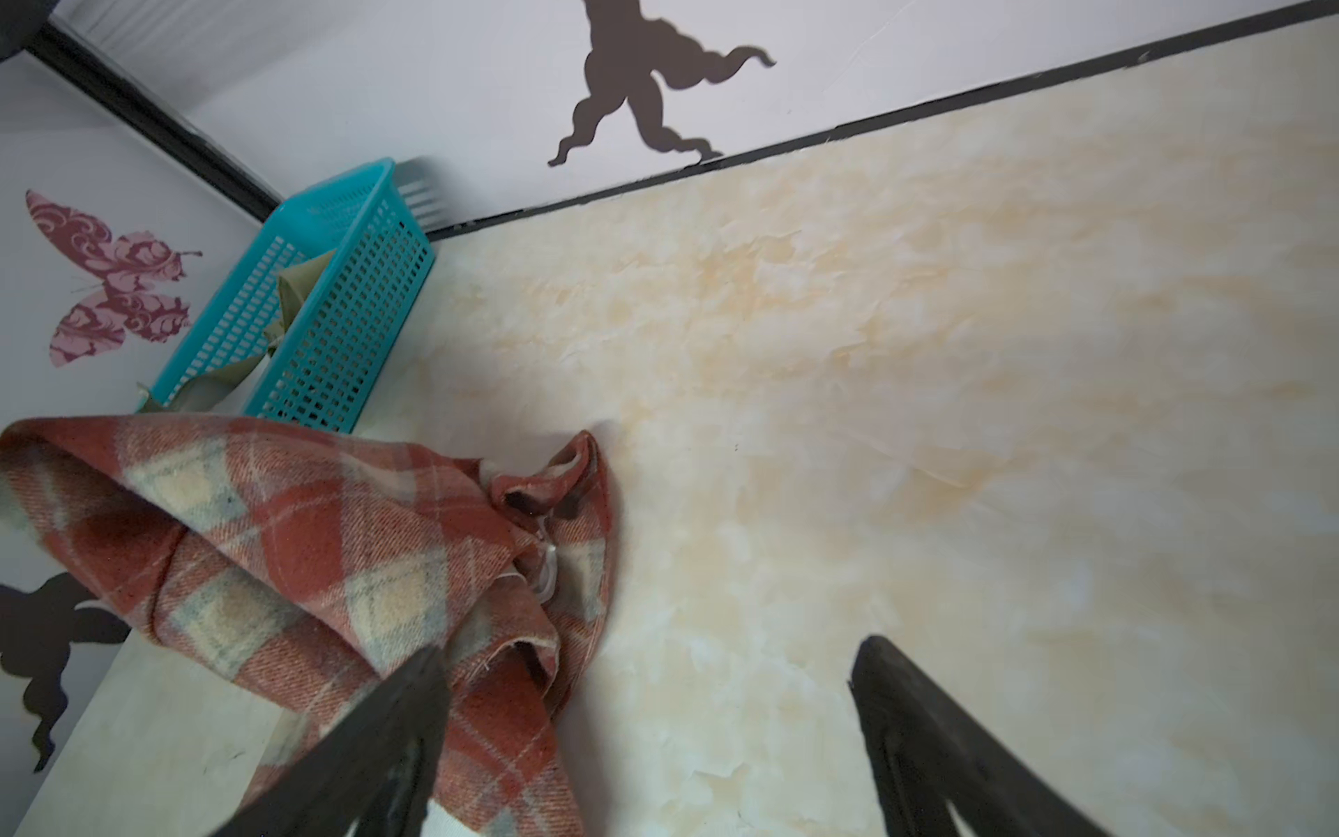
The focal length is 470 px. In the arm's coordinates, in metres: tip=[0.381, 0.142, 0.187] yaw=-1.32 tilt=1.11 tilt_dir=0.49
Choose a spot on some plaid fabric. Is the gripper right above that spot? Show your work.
Plaid fabric: pixel (295, 553)
Spot straight below the gripper: (811, 717)
Offset right in the image ≈ -0.213 m
Offset up in the image ≈ 0.060 m
Image right, in the arm's axes = (cos(yaw), sin(yaw)) = (cos(-1.32), sin(-1.32)) = (0.248, -0.969)
Image up, in the arm's axes = (-sin(yaw), cos(yaw)) = (0.969, 0.248)
Move = offset right × image right + offset up × image up = -0.213 × (0.248, -0.969) + 0.060 × (0.969, 0.248) = (0.005, 0.221) m
New position = tip + move = (0.381, 0.142) + (0.005, 0.221) = (0.386, 0.363) m
Distance to move = √(0.005² + 0.221²) = 0.221 m
Lined up (within 0.02 m)? 0.221 ≥ 0.02, so no
